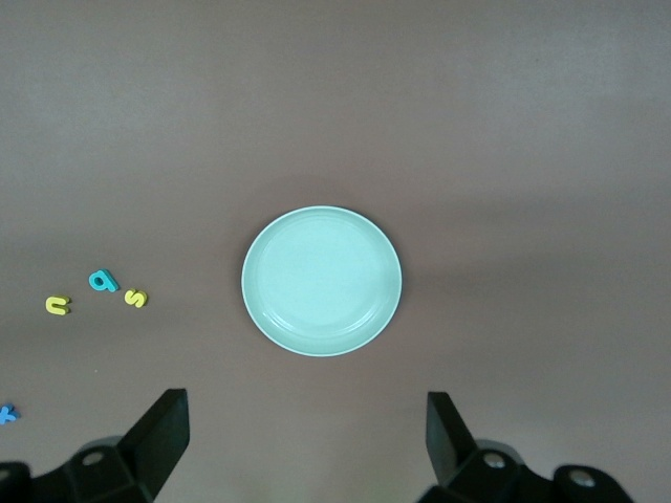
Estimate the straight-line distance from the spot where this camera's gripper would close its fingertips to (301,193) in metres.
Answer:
0.361

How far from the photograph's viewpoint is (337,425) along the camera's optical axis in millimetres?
591

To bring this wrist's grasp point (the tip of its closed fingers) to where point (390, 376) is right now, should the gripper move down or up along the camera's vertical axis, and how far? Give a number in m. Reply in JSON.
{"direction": "down", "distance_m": 0.115}

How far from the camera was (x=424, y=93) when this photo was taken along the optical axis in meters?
0.472

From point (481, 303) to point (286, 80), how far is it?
0.377 metres

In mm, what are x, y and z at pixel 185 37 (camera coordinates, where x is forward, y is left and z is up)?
(445, 169, 239)

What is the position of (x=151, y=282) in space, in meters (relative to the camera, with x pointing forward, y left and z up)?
(0.521, 0.240, -0.038)

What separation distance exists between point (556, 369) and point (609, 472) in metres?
0.218

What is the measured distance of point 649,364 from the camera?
1.918 feet

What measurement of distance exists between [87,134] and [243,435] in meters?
0.449

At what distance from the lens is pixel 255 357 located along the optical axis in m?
0.556

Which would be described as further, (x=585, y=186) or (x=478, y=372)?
(x=478, y=372)

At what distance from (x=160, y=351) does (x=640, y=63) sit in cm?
69.8

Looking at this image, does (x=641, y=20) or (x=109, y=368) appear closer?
(x=641, y=20)

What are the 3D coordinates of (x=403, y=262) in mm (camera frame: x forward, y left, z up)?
(528, -85, -12)

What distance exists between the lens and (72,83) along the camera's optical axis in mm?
453

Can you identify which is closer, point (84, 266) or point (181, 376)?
point (84, 266)

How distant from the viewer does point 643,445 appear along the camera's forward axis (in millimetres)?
623

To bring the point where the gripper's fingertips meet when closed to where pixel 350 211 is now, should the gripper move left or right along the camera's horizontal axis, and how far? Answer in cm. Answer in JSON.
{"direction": "right", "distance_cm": 2.6}

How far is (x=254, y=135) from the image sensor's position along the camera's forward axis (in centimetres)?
47.7

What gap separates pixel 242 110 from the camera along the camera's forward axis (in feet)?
1.537

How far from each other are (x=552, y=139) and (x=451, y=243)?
17.4 centimetres

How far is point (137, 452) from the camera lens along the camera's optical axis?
4.45 inches

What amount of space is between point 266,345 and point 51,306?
0.280m

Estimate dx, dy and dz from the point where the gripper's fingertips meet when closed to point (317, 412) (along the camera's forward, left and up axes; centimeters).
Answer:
(41.9, 1.9, -17.0)

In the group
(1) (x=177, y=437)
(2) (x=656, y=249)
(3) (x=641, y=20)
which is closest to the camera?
(1) (x=177, y=437)

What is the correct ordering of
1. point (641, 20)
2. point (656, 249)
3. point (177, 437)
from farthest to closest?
point (656, 249) → point (641, 20) → point (177, 437)
